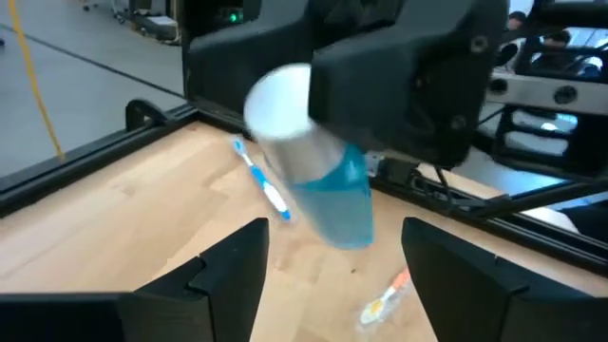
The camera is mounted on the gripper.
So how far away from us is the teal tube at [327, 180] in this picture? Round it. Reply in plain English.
I'd say 8 cm.
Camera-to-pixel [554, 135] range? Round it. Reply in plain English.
Roughly 12 cm.
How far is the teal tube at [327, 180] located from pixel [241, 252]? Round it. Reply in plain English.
I'd say 3 cm.
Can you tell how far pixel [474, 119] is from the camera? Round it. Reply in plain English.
Somewhere near 10 cm.
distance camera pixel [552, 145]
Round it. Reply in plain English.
Maybe 12 cm.
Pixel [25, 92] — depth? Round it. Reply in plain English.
It's roughly 215 cm from the lens.
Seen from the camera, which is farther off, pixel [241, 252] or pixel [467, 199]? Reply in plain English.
Pixel [467, 199] is farther.
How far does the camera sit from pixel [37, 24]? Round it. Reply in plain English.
It's about 333 cm away.
